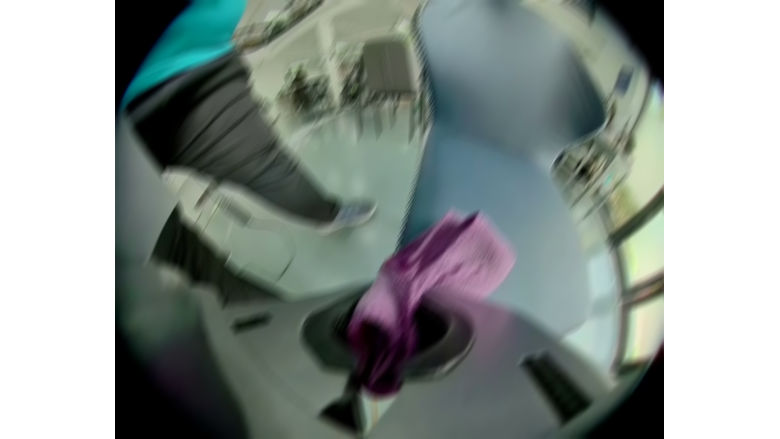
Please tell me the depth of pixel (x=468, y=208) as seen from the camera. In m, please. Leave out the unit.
0.163
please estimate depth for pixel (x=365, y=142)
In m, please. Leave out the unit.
1.143
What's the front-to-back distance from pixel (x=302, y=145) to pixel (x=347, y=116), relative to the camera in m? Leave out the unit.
0.489
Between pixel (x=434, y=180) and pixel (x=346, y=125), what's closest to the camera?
pixel (x=434, y=180)
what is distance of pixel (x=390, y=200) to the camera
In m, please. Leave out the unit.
0.720
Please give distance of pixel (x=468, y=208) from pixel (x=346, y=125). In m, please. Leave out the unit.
1.942
